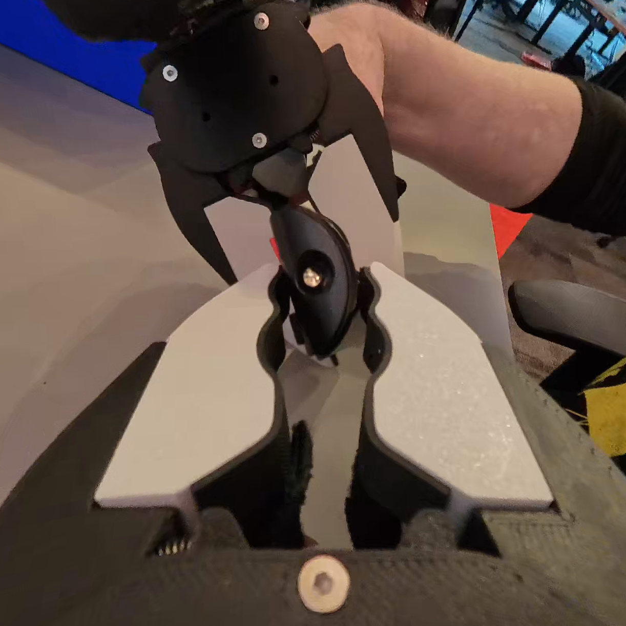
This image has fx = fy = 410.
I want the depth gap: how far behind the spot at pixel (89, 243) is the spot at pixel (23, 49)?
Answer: Taking the spot at pixel (89, 243) as the reference, the spot at pixel (23, 49) is farther away by 75 millimetres.
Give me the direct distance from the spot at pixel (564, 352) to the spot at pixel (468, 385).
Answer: The distance separating the spot at pixel (564, 352) and the spot at pixel (468, 385) is roughly 1832 millimetres.
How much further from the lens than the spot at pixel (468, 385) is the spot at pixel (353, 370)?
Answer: The camera's distance to the spot at pixel (353, 370) is greater than its distance to the spot at pixel (468, 385) by 210 millimetres.
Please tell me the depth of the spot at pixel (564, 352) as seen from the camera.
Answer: Seen from the camera, the spot at pixel (564, 352) lies at a depth of 1623 millimetres.
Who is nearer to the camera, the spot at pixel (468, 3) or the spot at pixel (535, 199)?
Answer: In the depth comparison of the spot at pixel (468, 3) and the spot at pixel (535, 199), the closer one is the spot at pixel (535, 199).
